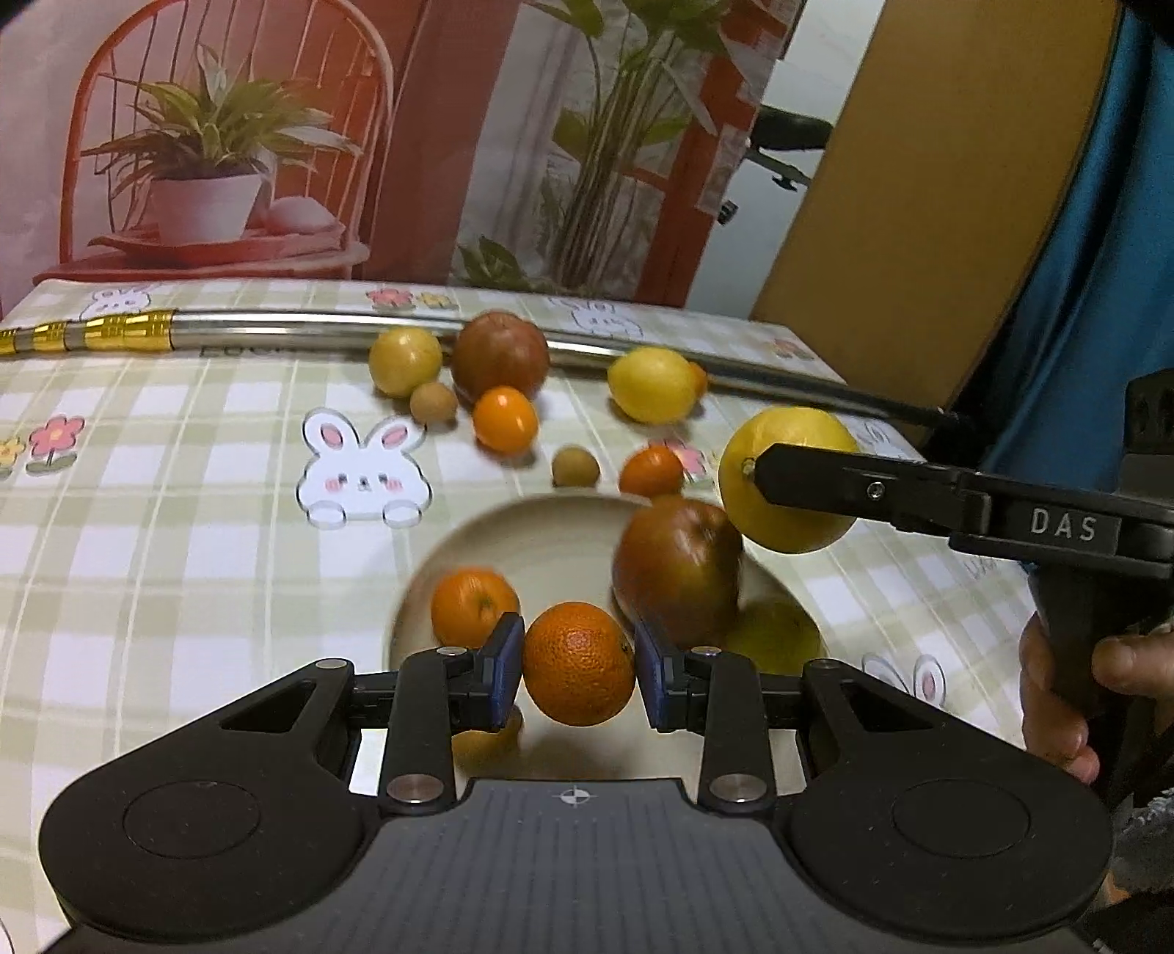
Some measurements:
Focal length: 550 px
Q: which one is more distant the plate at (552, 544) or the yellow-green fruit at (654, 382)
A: The yellow-green fruit.
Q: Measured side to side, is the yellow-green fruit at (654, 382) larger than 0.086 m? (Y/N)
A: N.
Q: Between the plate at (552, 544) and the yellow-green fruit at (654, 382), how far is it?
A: 14.5 cm.
